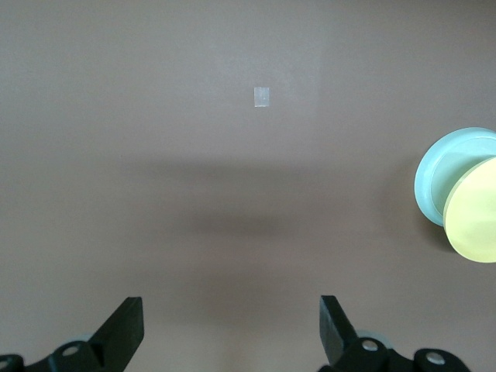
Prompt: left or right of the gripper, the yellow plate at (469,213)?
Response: right

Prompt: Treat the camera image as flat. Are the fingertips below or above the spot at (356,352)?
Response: above

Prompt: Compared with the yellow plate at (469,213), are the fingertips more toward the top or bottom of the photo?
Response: bottom

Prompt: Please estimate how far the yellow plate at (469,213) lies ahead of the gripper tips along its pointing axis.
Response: 27.4 cm

